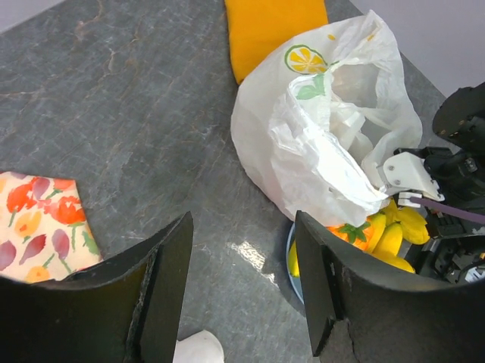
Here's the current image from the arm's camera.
If the hand sits mid-frame, which side of it, right or left, has less room to spare because of the bag at <323, 111>?
Answer:
Right
Is there more horizontal room between the bag at <323, 111> and the right edge of the photo than between it and the left edge?
Answer:
No
